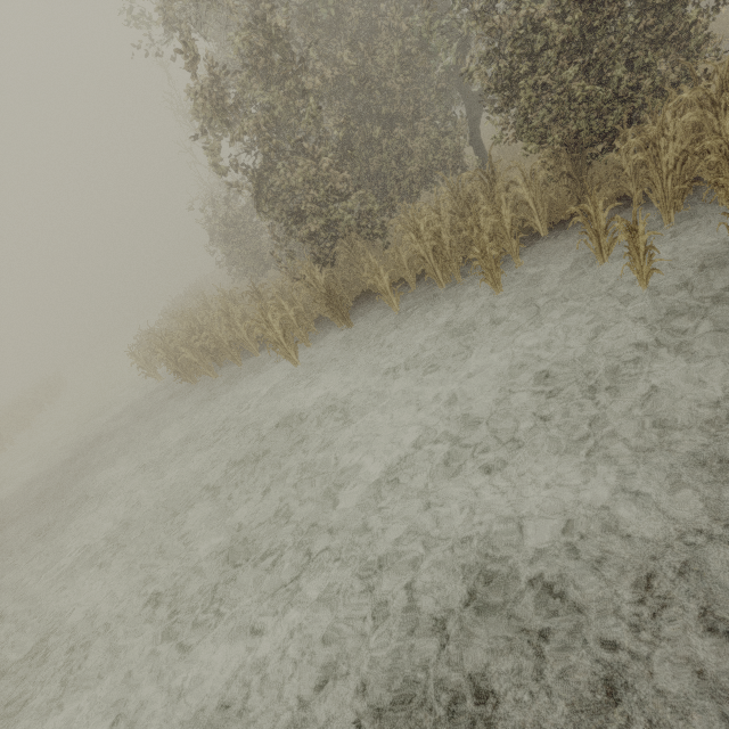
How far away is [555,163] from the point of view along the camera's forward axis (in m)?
7.62

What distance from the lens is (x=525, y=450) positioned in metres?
4.13

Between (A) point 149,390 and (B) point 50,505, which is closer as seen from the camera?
(B) point 50,505

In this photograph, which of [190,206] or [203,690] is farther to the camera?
[190,206]

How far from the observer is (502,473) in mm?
4059

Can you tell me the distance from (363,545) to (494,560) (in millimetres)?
1527

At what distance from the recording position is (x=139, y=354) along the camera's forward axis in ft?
52.6

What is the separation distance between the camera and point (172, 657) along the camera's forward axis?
4.39m

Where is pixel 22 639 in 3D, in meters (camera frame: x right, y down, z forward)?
(-5.84, 4.70, 6.22)

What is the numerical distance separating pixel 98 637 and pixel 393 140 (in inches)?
522

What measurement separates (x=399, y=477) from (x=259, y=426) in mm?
4216

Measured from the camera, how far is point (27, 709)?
492 cm

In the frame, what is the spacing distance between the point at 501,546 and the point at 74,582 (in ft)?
25.8

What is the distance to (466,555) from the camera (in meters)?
3.57

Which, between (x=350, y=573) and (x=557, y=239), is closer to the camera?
(x=350, y=573)

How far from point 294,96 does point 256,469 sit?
348 inches

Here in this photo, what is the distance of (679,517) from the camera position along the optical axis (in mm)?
2930

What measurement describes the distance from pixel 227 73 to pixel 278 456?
843cm

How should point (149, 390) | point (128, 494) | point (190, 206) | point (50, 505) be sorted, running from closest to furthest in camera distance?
point (128, 494) < point (50, 505) < point (149, 390) < point (190, 206)

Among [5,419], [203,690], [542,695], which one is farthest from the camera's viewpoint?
[5,419]

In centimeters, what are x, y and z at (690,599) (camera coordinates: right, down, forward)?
(227, 164, 254)

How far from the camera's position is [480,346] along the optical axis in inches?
240

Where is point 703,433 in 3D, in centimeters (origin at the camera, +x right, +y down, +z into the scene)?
(308, 63, 331)
